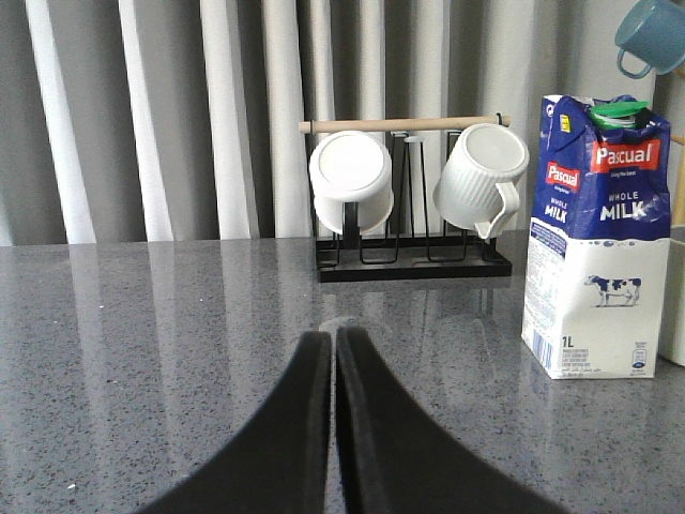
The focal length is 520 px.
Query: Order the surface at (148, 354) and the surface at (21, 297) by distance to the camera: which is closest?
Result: The surface at (148, 354) sits closer.
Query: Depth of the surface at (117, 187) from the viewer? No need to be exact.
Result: Approximately 76 cm.
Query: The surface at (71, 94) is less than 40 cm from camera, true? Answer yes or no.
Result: no
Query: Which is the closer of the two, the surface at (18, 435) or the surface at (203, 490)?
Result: Looks like the surface at (203, 490).
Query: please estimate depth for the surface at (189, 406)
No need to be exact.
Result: Around 36 cm.
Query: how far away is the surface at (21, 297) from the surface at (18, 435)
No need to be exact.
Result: I get 28 cm.
